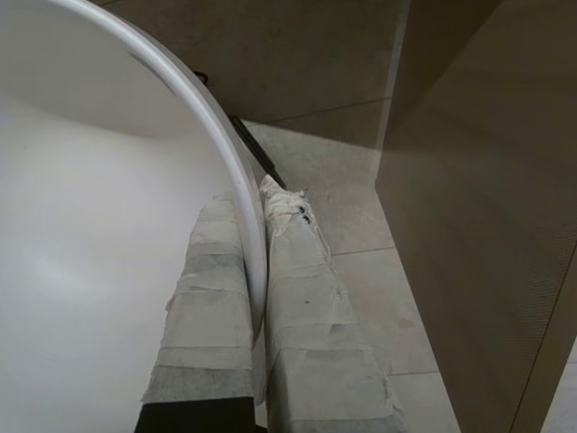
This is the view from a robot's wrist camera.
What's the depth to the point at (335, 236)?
122.1 cm.
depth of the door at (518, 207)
35.4 cm.
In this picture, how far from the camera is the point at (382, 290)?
125.7 cm.
